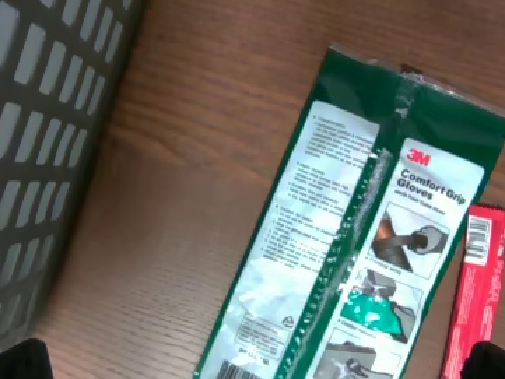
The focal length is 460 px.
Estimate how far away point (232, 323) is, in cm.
32.6
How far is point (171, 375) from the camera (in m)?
0.342
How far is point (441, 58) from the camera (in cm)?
32.4
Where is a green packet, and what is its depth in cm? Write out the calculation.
Location: (396, 141)
Endpoints: (252, 235), (426, 308)
Apparent size = sqrt((426 - 252)^2 + (308 - 235)^2) = 189 px
Actual size: about 13.3 cm
Distance from the camera = focal length * actual size / apparent size = 460 * 13.3 / 189 = 32.4 cm
